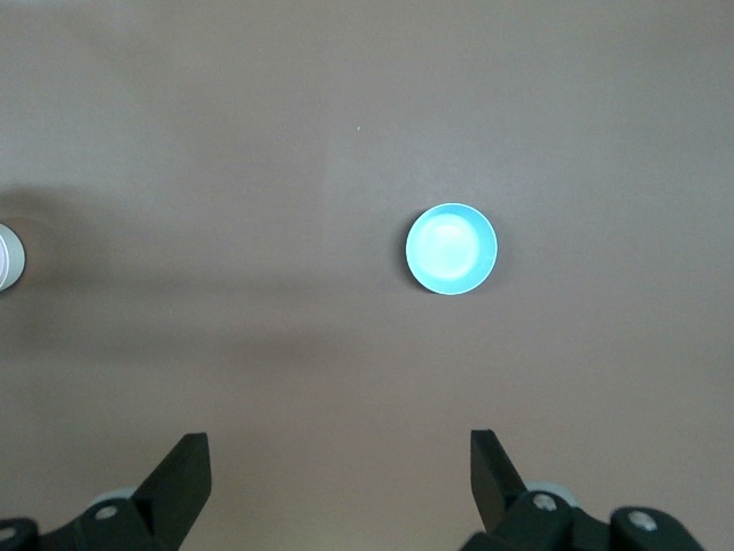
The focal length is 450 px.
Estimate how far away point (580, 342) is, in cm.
64.6
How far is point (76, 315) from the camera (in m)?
0.632
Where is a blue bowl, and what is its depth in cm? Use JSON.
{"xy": [453, 248], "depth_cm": 62.5}
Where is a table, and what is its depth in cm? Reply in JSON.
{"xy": [229, 138], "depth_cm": 60.6}
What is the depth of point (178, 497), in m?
0.124
